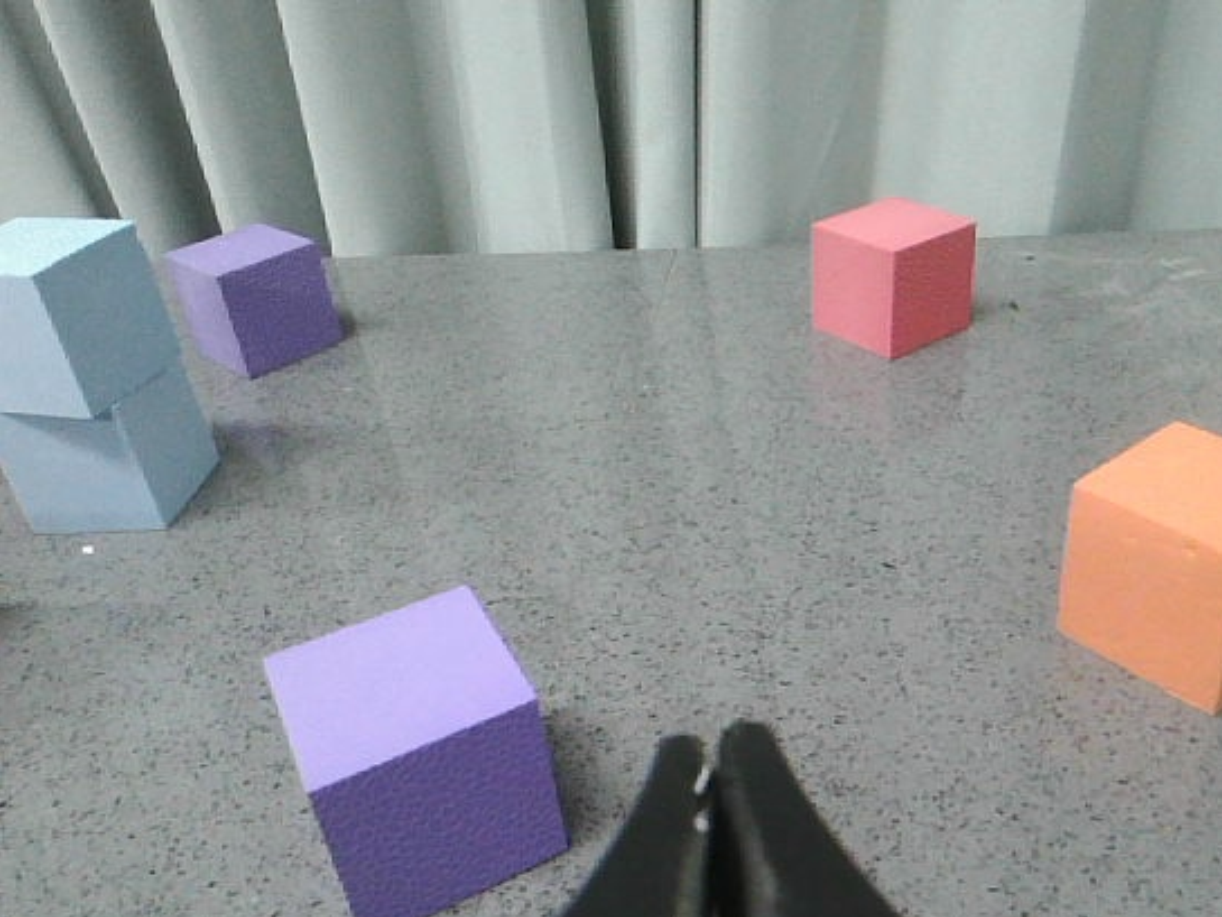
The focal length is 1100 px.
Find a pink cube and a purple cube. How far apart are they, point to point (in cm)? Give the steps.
Pink cube: pixel (898, 256), depth ≈ 55.0 cm
Purple cube: pixel (254, 292), depth ≈ 59.1 cm
Offset in the image plane ≈ 33.6 cm
Depth offset = 59.1 - 55.0 = 4.1 cm
Distance = √(offset in the image plane² + depth offset²) = √(33.6² + 4.1²) = 33.8 cm
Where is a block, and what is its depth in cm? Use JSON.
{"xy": [1200, 536], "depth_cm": 33.2}
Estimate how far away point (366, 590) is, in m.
0.439
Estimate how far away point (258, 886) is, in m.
0.322
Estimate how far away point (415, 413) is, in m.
0.562
